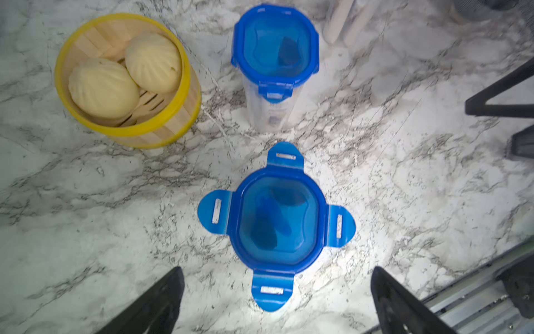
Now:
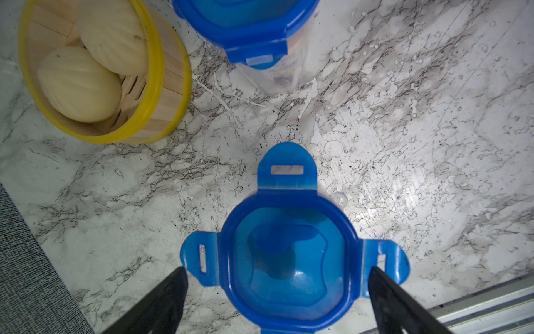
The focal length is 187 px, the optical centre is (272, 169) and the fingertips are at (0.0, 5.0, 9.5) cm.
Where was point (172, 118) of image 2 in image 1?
[177, 132]
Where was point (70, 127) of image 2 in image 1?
[82, 116]
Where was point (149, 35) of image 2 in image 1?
[184, 69]
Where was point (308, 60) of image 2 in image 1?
[290, 115]
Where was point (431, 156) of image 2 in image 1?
[368, 193]
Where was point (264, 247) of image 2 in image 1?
[265, 205]
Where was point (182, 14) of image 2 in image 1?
[236, 62]
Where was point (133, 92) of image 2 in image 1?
[149, 104]
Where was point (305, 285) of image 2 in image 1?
[289, 237]
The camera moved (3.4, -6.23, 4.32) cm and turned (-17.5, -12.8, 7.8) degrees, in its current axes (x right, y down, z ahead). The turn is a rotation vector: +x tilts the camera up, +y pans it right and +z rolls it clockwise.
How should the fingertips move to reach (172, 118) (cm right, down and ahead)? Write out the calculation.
Same point in image 1: (177, 132)
Lens distortion: small
Corrected for the turn = (177, 132) rotated by (17.5, 12.8, -7.8) degrees = (211, 85)
Parallax in x = 211 - 172 = 39 px
Pixels from centre = 211 - 272 = -61 px
Depth = (focal length * move right - pixels from centre * move ahead) / parallax = (187 * 3.4 - (-61) * 4.32) / 39 = (635.8 - (-263.52)) / 39 = 899.32 / 39 = 23.1 cm
Right of the camera ≈ -12.4 cm
Down from the camera ≈ -5.9 cm
Offset = (right, down, depth) - fingertips = (-12.4, -5.9, 23.1) - (0.0, 5.0, 9.5) = (-12.4, -10.9, 13.6) cm
If I closed now, would that point be between the fingertips? no
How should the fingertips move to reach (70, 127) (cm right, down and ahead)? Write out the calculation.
Same point in image 1: (82, 116)
Lens distortion: small
Corrected for the turn = (82, 116) rotated by (17.5, 12.8, -7.8) degrees = (129, 87)
Parallax in x = 129 - 70 = 59 px
Pixels from centre = 129 - 272 = -143 px
Depth = (focal length * move right - pixels from centre * move ahead) / parallax = (187 * 3.4 - (-143) * 4.32) / 59 = (635.8 - (-617.76)) / 59 = 1253.56 / 59 = 21.2 cm
Right of the camera ≈ -23.1 cm
Down from the camera ≈ -4.6 cm
Offset = (right, down, depth) - fingertips = (-23.1, -4.6, 21.2) - (0.0, 5.0, 9.5) = (-23.1, -9.6, 11.7) cm
If I closed now, would that point be between the fingertips? no
